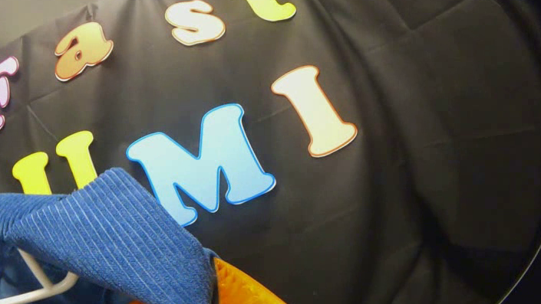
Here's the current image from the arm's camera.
### Say the depth of the point at [372, 20]. A rough figure will do.
Roughly 637 millimeters.

### If you measured straight from the point at [262, 144] to the point at [288, 214] with a ruler, what would you get? A rough figure will do.
Best guess: 221 millimeters.

### please estimate depth for the point at [248, 168]
A rough figure will do.
The camera is 630 millimeters from the point at [248, 168].

### What distance is the point at [262, 144] from the camera at? A rough figure will do.
Its depth is about 649 millimeters.

### How much distance separates the camera from the point at [322, 129]? A rough figure will do.
I'd say 693 millimeters.

### Camera distance of the point at [288, 214]? A rough figure will do.
Maybe 626 millimeters.

